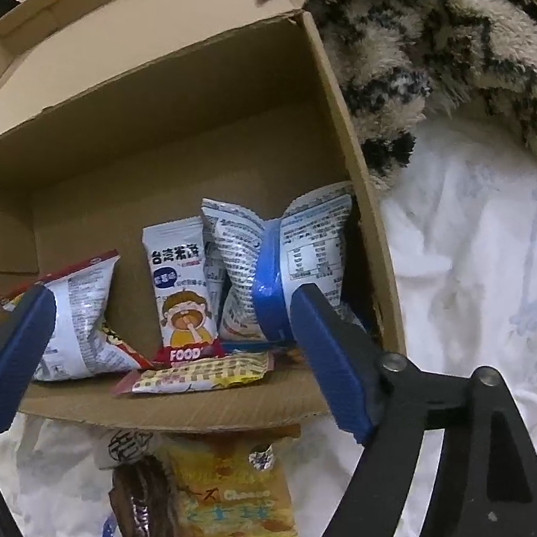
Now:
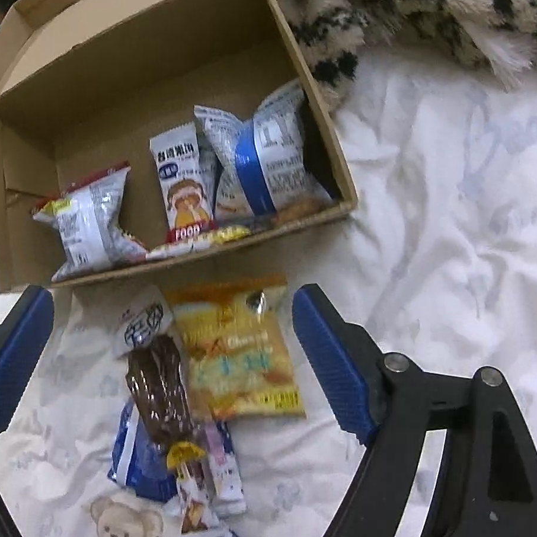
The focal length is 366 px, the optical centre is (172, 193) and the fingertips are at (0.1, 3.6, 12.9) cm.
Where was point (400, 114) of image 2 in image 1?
[458, 216]
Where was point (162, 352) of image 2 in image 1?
[149, 479]
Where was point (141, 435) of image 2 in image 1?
out of view
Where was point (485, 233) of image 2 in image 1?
[528, 373]
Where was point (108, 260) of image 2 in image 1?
[89, 373]
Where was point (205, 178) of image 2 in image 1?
[211, 288]
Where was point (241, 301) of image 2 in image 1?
[244, 454]
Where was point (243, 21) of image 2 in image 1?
[275, 80]
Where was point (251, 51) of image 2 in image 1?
[280, 116]
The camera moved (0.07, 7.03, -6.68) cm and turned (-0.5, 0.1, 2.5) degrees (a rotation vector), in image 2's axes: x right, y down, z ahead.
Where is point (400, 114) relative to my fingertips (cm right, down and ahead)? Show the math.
Same point in image 1: (458, 216)
Lens distortion: too large to triangulate
Depth by eye ~ 25.0 cm
Right of the camera ~ 18.5 cm
Down from the camera ~ -6.4 cm
Offset = (right, down, depth) - fingertips = (18.5, -6.4, 25.0) - (0.1, 3.6, 12.9) = (18.4, -10.0, 12.1) cm
Between the fingers? no
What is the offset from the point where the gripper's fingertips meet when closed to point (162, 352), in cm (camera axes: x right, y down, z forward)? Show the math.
Same point in image 1: (149, 479)
Lens distortion: too large to triangulate
Depth by eye ~ 25.9 cm
Right of the camera ~ -0.8 cm
Down from the camera ~ 12.1 cm
Offset = (right, down, depth) - fingertips = (-0.8, 12.1, 25.9) - (0.1, 3.6, 12.9) = (-0.9, 8.5, 13.0) cm
Between the fingers? no
